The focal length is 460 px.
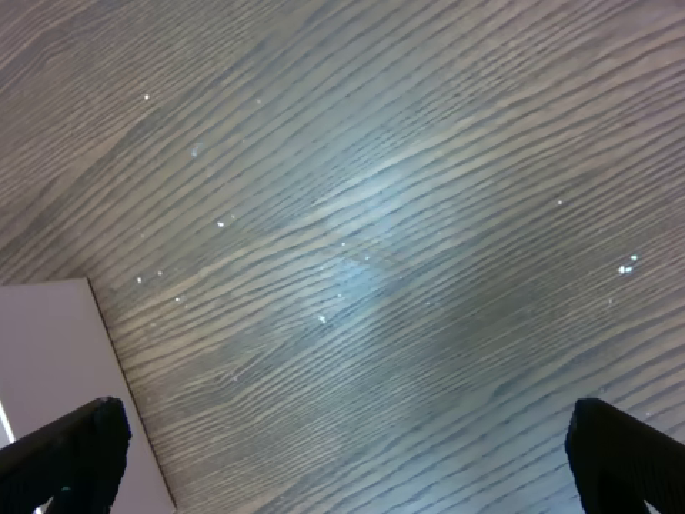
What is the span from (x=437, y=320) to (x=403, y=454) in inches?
3.76

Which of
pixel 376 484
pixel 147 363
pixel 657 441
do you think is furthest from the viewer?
pixel 147 363

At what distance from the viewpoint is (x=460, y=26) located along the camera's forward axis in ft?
1.00

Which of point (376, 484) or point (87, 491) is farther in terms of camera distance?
point (376, 484)

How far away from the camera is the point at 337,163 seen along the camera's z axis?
0.32 meters

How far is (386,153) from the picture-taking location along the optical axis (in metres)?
0.31

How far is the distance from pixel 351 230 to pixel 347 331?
7.0cm

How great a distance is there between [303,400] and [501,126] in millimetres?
229

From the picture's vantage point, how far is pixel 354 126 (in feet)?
1.04

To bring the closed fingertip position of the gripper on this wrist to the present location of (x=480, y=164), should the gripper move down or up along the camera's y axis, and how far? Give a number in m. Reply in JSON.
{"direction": "up", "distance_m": 0.095}

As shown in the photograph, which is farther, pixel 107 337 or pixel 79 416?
pixel 107 337

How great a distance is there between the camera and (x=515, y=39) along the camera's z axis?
0.979 ft

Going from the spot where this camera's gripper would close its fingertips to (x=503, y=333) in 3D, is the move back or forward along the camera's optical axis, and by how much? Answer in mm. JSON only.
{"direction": "forward", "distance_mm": 209}

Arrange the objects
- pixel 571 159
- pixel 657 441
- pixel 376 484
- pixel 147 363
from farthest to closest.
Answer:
pixel 147 363
pixel 376 484
pixel 571 159
pixel 657 441

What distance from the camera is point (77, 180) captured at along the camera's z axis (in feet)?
1.15

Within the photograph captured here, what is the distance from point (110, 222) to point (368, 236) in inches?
7.69

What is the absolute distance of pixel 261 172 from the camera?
1.074 feet

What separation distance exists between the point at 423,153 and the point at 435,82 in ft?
0.16

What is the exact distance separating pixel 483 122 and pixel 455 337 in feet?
0.47

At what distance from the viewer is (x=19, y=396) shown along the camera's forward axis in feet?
0.84

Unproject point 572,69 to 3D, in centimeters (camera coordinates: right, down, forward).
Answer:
(14.7, -12.0, 29.4)

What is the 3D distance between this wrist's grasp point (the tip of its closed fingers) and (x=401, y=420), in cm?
23.8

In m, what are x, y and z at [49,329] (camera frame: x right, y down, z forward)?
(-0.189, 0.046, 0.296)

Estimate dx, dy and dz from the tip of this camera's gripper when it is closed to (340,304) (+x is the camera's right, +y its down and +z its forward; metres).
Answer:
(-0.001, -0.002, 0.226)

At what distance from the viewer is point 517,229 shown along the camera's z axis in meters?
0.30

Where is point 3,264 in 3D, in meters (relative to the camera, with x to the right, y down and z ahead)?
(-0.268, 0.006, 0.362)
